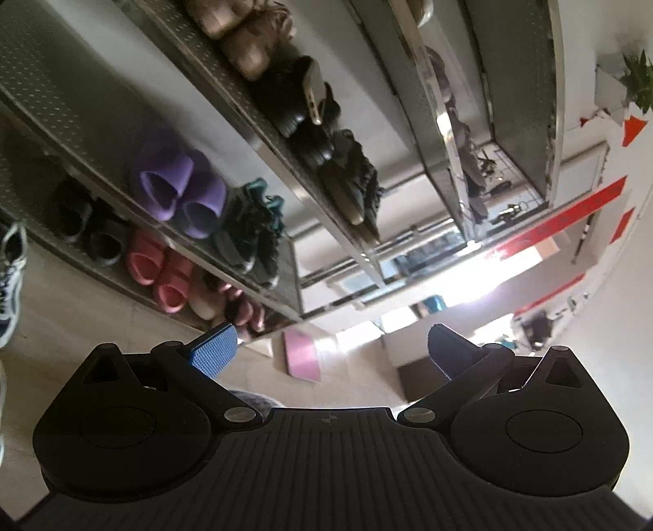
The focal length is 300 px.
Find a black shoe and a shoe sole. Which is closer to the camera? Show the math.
Black shoe: at (266, 266), depth ≈ 69.4 cm
Shoe sole: at (347, 207), depth ≈ 59.7 cm
Depths: 59.7 < 69.4
Closer: shoe sole
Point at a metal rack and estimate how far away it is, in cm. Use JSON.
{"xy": [166, 24], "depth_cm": 21.2}
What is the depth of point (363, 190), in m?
0.627
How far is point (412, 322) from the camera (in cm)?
291.5
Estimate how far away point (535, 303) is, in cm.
242.5
